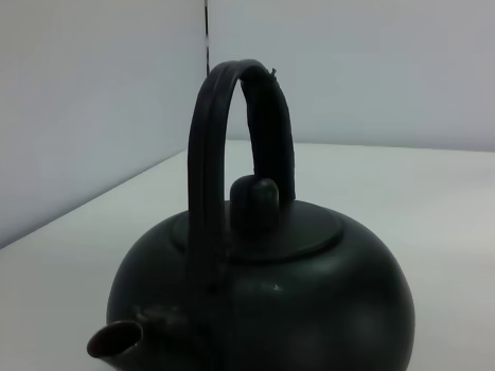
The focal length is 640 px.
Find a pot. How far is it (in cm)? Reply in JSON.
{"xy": [284, 334], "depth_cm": 23.6}
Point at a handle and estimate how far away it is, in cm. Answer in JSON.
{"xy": [271, 134], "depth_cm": 30.0}
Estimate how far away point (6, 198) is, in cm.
53.2
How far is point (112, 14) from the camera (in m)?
0.622
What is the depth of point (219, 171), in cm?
23.8
